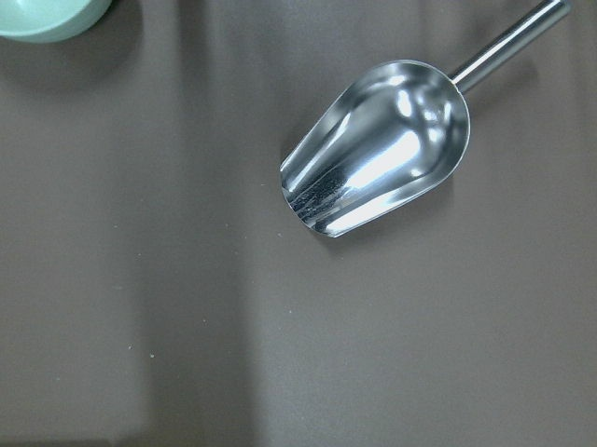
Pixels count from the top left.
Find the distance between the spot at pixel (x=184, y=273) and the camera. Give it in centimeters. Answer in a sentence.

The spot at pixel (x=184, y=273) has a depth from the camera of 34.9 cm.

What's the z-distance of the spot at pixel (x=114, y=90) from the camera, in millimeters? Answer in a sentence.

From the lens, the spot at pixel (x=114, y=90) is about 351 mm away.

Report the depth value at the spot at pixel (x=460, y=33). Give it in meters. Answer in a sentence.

The z-distance from the camera to the spot at pixel (x=460, y=33) is 0.346 m.

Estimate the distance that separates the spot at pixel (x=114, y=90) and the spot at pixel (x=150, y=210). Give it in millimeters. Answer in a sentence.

The distance separating the spot at pixel (x=114, y=90) and the spot at pixel (x=150, y=210) is roughly 103 mm.

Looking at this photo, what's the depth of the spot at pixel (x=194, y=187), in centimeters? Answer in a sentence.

The camera is separated from the spot at pixel (x=194, y=187) by 34.9 cm.

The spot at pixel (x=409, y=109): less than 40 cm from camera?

yes

